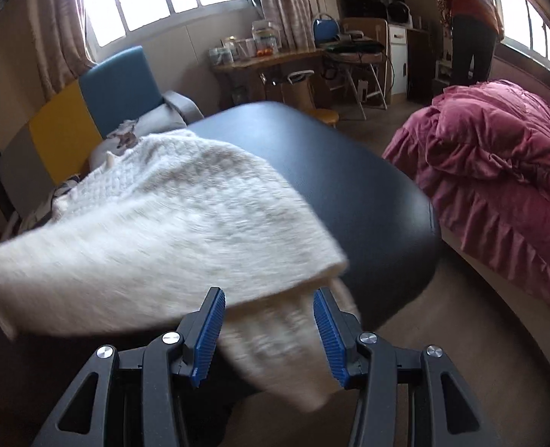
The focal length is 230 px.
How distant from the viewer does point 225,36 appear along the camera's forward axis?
3.699 ft

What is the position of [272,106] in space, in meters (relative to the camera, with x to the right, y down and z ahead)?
(-0.004, -0.264, 0.483)

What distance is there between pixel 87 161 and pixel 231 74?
100.5cm

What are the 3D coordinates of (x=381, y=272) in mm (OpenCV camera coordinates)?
(96, 43, 192)

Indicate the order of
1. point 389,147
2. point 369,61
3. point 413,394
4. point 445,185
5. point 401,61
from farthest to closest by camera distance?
point 401,61 → point 369,61 → point 389,147 → point 445,185 → point 413,394

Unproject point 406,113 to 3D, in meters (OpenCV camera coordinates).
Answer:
(1.036, -0.873, 1.482)

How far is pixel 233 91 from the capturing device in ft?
4.196

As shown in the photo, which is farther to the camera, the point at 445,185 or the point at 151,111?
the point at 151,111

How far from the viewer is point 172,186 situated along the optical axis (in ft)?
0.939

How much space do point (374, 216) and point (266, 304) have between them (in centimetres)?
14.5

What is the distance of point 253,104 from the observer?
522 millimetres

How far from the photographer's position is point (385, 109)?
153.9 cm

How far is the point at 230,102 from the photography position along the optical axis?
4.587ft

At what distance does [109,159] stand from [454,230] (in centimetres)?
89.7

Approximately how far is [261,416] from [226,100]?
1637mm

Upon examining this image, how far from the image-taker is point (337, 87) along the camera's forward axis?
57.66 inches

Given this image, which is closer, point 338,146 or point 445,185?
point 338,146

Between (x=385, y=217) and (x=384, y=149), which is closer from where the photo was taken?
(x=385, y=217)

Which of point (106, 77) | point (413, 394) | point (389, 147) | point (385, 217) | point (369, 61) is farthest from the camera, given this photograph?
point (369, 61)

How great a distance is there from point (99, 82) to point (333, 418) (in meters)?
1.596

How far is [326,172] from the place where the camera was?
0.289 m

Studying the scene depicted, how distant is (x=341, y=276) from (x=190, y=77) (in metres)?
1.500

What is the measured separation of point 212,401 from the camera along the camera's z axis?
6.20 inches
